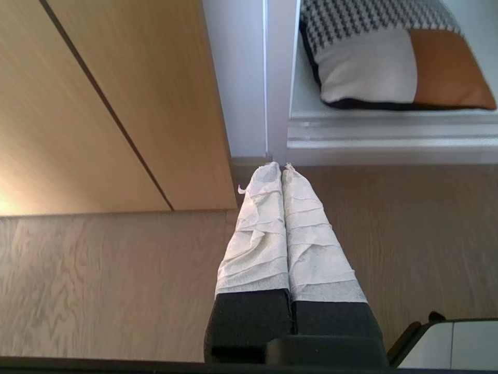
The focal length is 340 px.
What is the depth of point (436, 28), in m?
0.80
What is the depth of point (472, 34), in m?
0.92
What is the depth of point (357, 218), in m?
0.80
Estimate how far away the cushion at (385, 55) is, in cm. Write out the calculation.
Real size ~ 38.7 cm
Edge pixels: (307, 55), (472, 55)
Size in pixels = 472 - 307 = 165 px
Distance = focal length * real size / size in pixels = 340 * 38.7 / 165 = 79.7 cm
